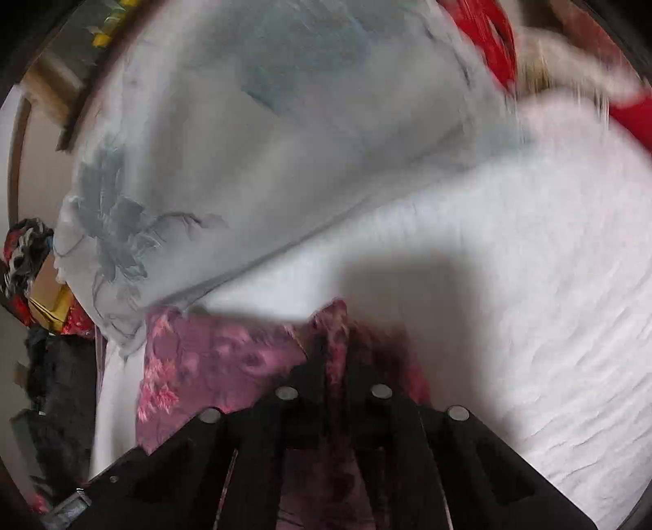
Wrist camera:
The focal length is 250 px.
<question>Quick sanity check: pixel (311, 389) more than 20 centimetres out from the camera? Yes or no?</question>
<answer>No.</answer>
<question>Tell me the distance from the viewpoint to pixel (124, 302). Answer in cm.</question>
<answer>21.8 centimetres.</answer>
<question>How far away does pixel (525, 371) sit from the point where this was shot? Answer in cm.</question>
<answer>7.7 centimetres.</answer>
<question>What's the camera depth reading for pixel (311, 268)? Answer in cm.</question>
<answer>18.0 centimetres.</answer>
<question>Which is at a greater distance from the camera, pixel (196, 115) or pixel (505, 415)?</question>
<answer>Pixel (196, 115).</answer>
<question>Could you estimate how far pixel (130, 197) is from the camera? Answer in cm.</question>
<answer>14.5 centimetres.</answer>
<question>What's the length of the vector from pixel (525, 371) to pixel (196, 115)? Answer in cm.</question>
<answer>21.1 centimetres.</answer>
